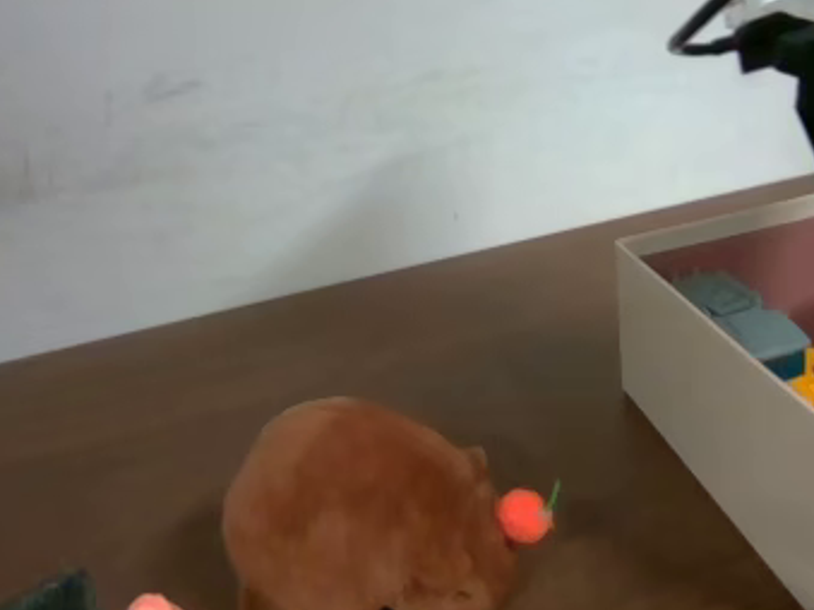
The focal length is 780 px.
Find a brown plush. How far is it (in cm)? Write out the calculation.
Pixel: (361, 500)
Edges: (227, 543), (493, 494)
Size in the image = √((493 - 227)² + (543 - 494)²) = 270 px
Physical size ≈ 10.4 cm
Distance from the camera = focal length · physical size / size in the image = 780 · 10.4 / 270 = 30.0 cm
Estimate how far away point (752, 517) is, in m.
0.33
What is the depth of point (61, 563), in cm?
37.8
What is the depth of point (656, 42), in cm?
61.2
